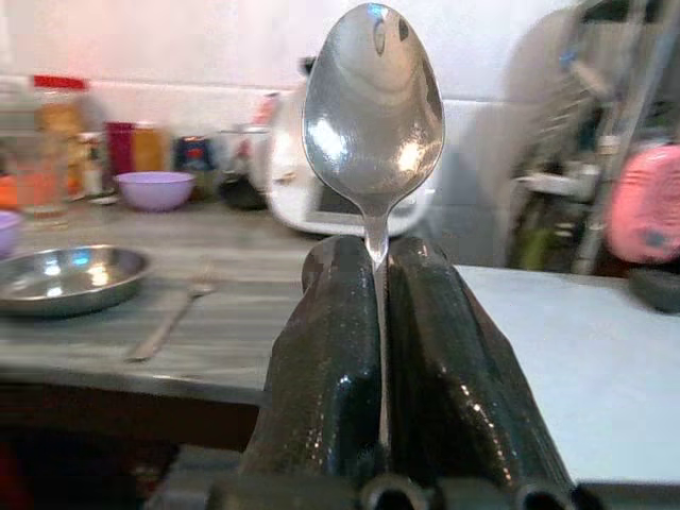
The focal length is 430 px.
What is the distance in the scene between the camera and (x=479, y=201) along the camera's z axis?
953mm

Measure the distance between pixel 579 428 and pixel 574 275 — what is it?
0.365m

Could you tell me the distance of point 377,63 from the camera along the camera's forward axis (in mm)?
117

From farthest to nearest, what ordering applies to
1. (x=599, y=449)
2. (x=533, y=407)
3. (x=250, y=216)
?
1. (x=250, y=216)
2. (x=599, y=449)
3. (x=533, y=407)

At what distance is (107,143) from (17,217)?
0.467 metres

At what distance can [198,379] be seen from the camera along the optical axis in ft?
1.054

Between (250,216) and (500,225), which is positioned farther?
(500,225)

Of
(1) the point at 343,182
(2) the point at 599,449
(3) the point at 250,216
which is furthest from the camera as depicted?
(3) the point at 250,216

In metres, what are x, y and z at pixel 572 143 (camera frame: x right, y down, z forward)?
(0.400, -0.178, 0.728)

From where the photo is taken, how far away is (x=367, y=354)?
61 millimetres

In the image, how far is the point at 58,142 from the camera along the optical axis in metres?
0.669

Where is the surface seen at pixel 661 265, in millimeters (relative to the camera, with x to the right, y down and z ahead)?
(409, 21, 538)

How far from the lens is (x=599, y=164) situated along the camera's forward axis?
26.11 inches

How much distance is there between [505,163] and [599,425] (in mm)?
730

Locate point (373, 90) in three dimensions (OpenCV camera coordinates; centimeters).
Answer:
(1.0, -4.3, 11.7)

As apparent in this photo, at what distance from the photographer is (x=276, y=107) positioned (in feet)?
3.011

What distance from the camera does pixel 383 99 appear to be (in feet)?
0.382

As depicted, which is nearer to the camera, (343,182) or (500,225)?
(343,182)

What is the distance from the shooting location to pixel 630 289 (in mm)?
538

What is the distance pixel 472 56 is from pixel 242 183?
53.9 cm

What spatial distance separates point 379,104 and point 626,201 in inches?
20.94

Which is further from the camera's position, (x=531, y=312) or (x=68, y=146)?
(x=68, y=146)

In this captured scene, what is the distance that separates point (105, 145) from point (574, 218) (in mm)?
898
